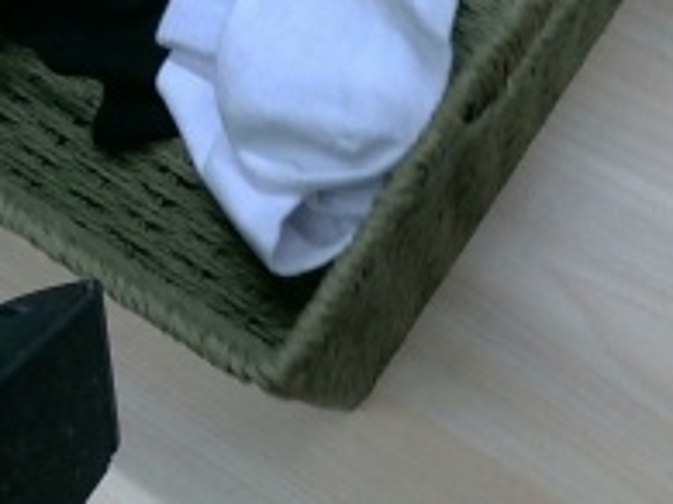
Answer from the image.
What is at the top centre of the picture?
A folded white cloth item, like a sock
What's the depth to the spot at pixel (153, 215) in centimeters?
~29.2 centimetres
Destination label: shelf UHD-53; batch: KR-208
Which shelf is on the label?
The label says shelf UHD-53.
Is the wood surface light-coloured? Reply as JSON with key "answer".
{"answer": "yes"}
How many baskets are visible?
One basket
